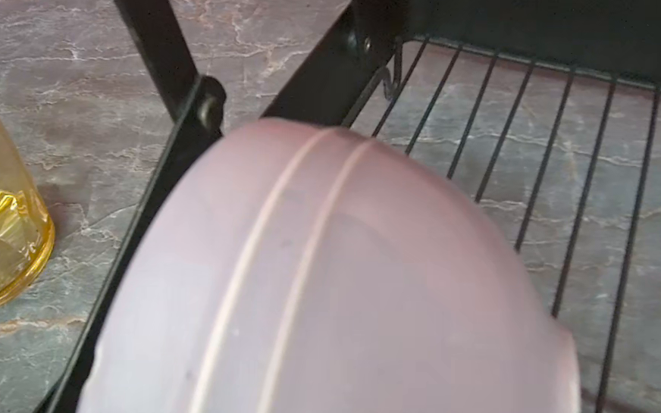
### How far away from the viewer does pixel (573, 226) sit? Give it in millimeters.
208 millimeters or so.

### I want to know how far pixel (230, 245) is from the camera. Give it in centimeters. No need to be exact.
The camera is 7 centimeters from pixel (230, 245).

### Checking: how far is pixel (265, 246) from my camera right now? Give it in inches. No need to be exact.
Estimated at 3 inches.

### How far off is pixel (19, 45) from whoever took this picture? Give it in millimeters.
Around 350 millimeters.

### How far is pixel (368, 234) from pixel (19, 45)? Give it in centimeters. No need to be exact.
Best guess: 37 centimeters.

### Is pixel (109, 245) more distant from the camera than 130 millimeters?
Yes

